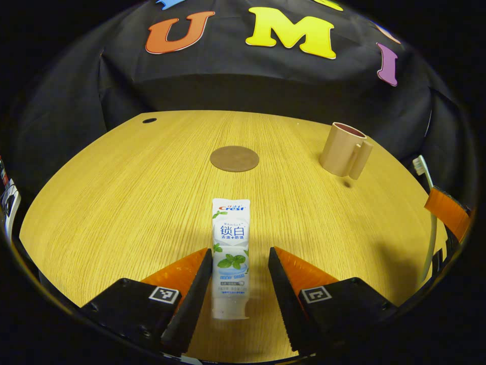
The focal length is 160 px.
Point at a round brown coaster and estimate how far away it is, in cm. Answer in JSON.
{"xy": [234, 158], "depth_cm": 29.6}
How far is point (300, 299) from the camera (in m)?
0.064
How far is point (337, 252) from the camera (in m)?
0.155
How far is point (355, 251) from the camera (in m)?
0.153
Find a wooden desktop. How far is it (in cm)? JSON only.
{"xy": [123, 203], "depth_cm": 19.0}
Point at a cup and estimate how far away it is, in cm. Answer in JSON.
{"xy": [345, 149], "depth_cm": 23.4}
